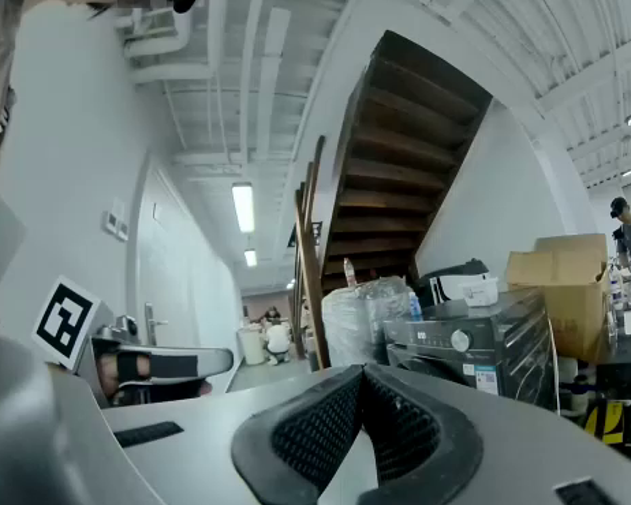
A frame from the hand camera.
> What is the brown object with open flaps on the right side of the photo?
It is an open cardboard box.
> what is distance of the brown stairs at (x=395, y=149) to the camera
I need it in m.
That's 1.48 meters.
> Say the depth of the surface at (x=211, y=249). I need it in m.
Approximately 3.17 meters.
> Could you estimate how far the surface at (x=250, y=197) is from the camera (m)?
The surface at (x=250, y=197) sits about 2.29 meters away.
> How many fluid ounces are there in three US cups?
There are 24 US fluid ounces in three US cups.
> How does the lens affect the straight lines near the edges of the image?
They appear curved, with wide-angle distortion.
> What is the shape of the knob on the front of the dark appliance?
Round.
